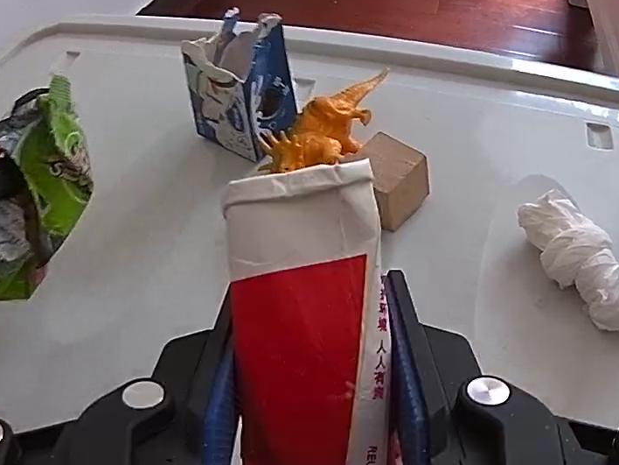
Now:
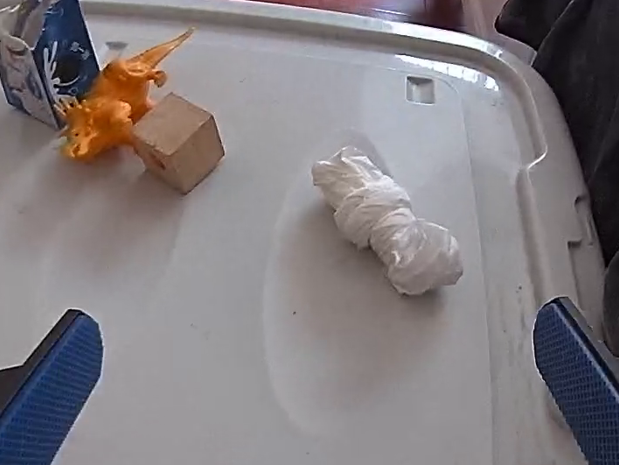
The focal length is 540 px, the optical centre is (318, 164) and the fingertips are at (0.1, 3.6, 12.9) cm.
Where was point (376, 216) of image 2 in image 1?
[585, 257]
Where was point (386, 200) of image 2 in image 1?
[592, 241]
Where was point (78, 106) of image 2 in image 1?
[287, 141]
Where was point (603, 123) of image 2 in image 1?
out of view
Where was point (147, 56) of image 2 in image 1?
[348, 95]
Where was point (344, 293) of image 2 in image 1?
[548, 329]
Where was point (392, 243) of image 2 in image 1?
[599, 282]
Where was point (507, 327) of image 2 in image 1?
out of view
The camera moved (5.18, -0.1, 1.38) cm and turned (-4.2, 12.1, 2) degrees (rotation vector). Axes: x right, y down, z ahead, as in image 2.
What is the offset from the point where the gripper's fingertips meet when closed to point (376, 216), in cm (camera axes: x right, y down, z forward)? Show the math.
Same point in image 1: (585, 257)
Lens distortion: too large to triangulate
Depth by eye ≈ 25.5 cm
Right of the camera = (x - centre x) * depth / focal length = (376 - 318) * 25.5 / 540 = 2.7 cm
Down from the camera = (y - centre y) * depth / focal length = (216 - 164) * 25.5 / 540 = 2.5 cm
Offset = (right, down, depth) - fingertips = (2.7, 2.5, 25.5) - (0.1, 3.6, 12.9) = (2.6, -1.1, 12.6) cm
Between the fingers? no
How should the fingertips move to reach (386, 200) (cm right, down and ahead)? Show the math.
Same point in image 1: (592, 241)
Lens distortion: too large to triangulate
Depth by eye ≈ 25.7 cm
Right of the camera = (x - centre x) * depth / focal length = (386 - 318) * 25.7 / 540 = 3.2 cm
Down from the camera = (y - centre y) * depth / focal length = (200 - 164) * 25.7 / 540 = 1.7 cm
Offset = (right, down, depth) - fingertips = (3.2, 1.7, 25.7) - (0.1, 3.6, 12.9) = (3.1, -1.9, 12.8) cm
Between the fingers? no
